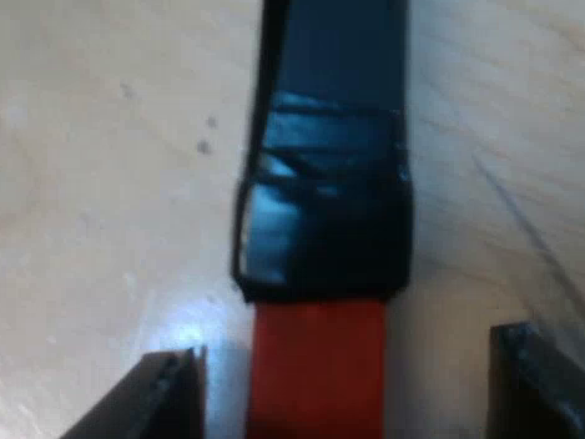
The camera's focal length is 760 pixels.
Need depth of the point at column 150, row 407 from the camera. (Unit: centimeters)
The point at column 150, row 407 sits about 9.6 cm away.
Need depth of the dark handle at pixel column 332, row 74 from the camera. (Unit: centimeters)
The dark handle at pixel column 332, row 74 sits about 10.3 cm away.
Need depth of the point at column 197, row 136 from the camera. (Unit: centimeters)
The point at column 197, row 136 sits about 13.1 cm away.
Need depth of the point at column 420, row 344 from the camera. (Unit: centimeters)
The point at column 420, row 344 sits about 12.8 cm away.
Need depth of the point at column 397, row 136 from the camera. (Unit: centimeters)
The point at column 397, row 136 sits about 10.4 cm away.
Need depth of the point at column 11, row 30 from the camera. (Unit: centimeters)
The point at column 11, row 30 sits about 13.3 cm away.
